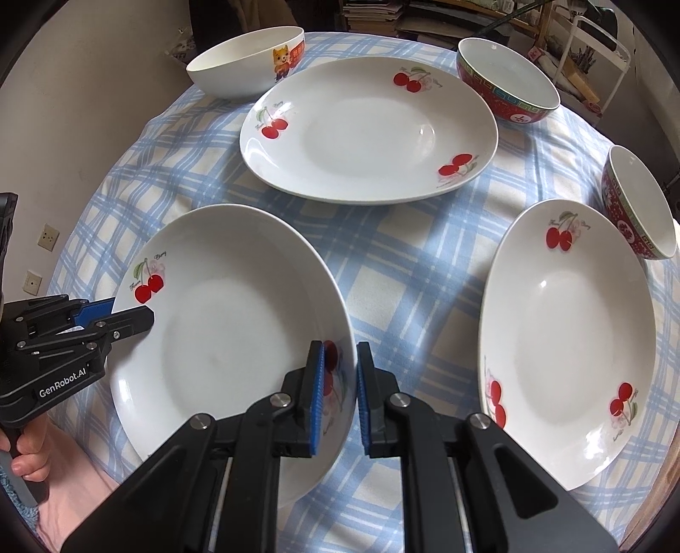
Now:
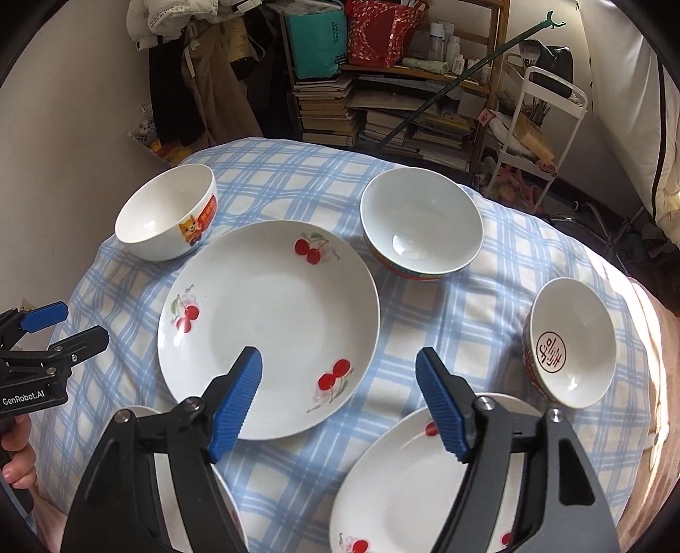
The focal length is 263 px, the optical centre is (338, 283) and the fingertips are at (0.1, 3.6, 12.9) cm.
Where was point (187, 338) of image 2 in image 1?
[274, 144]
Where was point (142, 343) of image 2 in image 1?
[209, 159]
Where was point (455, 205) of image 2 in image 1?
[532, 75]
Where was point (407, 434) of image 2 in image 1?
[531, 239]
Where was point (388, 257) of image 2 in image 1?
[491, 83]
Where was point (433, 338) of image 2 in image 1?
[531, 166]
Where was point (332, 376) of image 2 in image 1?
[454, 166]
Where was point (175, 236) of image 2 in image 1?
[265, 64]
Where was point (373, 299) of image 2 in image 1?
[486, 113]
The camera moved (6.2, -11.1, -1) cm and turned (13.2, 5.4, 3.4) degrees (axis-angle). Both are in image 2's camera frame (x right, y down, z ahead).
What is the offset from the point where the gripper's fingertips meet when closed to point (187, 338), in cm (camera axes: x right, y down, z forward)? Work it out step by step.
In image 1: (274, 144)
Lens distortion: too large to triangulate
Depth by eye ≈ 20.4 cm
Right of the camera ≈ -13.6 cm
Down from the camera ≈ 5.0 cm
From the fingertips = (right, down, depth) − fingertips = (-13.6, 5.0, 20.4) − (0.1, 3.6, 12.9) = (-13.7, 1.4, 7.5) cm
Between the fingers? no
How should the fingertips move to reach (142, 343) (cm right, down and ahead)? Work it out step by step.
In image 1: (209, 159)
Lens distortion: too large to triangulate
Depth by eye ≈ 20.1 cm
Right of the camera ≈ -19.4 cm
Down from the camera ≈ 5.9 cm
From the fingertips = (right, down, depth) − fingertips = (-19.4, 5.9, 20.1) − (0.1, 3.6, 12.9) = (-19.5, 2.3, 7.2) cm
Between the fingers? no
